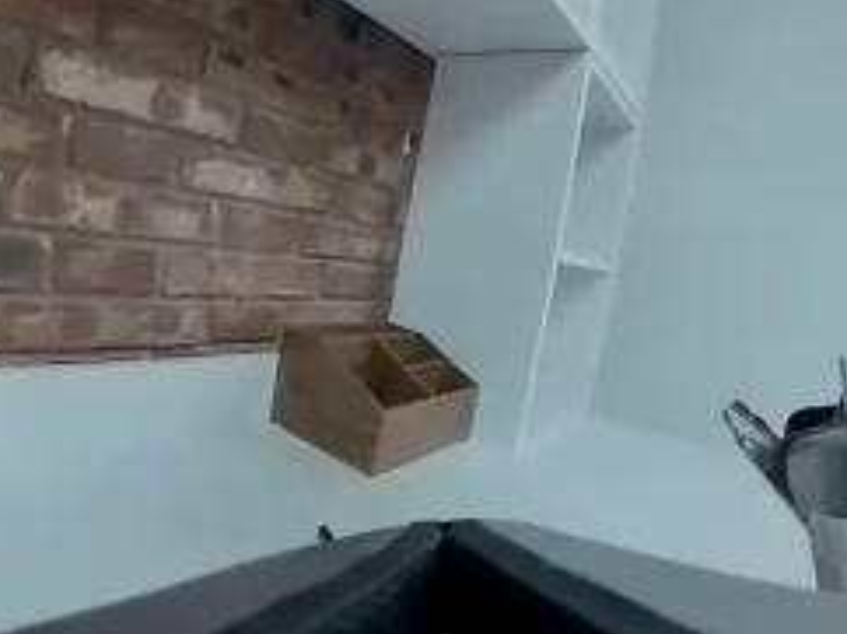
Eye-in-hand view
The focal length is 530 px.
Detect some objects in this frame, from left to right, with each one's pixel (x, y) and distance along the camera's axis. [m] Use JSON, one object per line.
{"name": "wooden desk organizer", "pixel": [372, 401], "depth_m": 0.507}
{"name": "white shelf cabinet", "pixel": [519, 201], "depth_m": 0.647}

